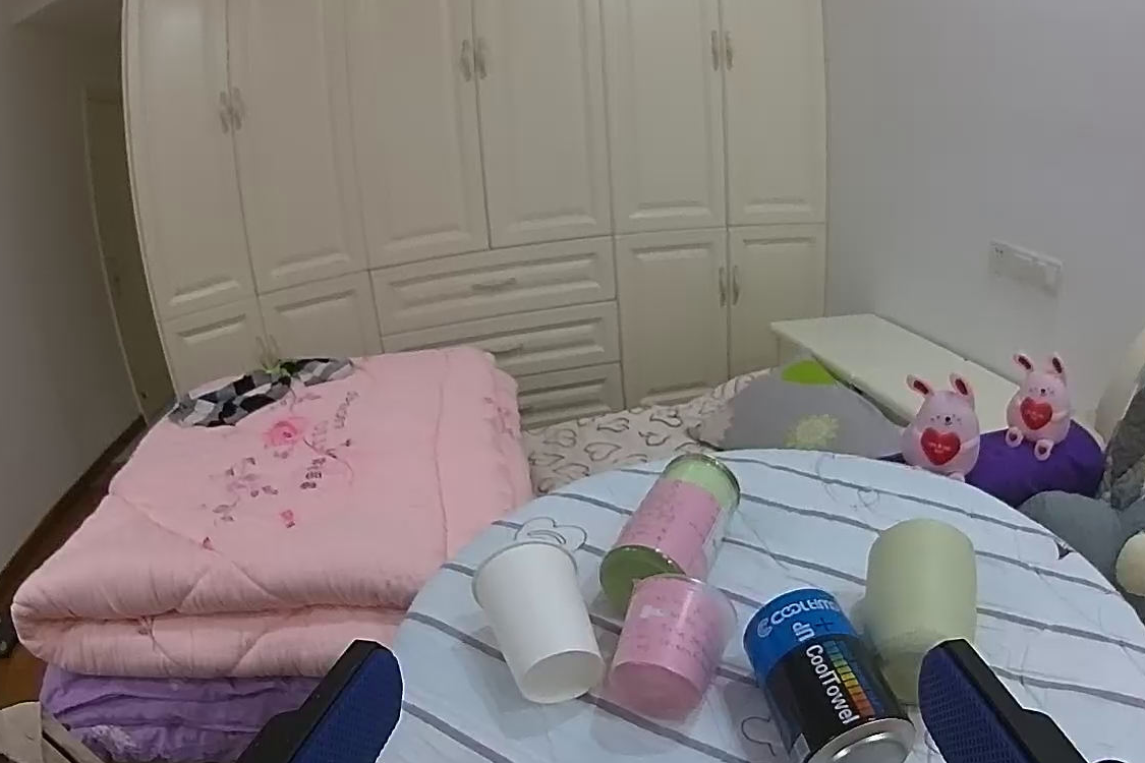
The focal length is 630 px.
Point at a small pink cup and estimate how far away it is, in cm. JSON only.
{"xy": [678, 624], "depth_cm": 34.6}
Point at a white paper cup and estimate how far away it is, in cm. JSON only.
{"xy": [525, 587], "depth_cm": 36.8}
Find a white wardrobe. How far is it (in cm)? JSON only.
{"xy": [468, 68], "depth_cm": 154.3}
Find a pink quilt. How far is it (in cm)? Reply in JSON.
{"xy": [253, 546], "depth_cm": 76.1}
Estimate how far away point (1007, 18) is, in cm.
103.0
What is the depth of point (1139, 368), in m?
0.84
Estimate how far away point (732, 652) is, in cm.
39.4
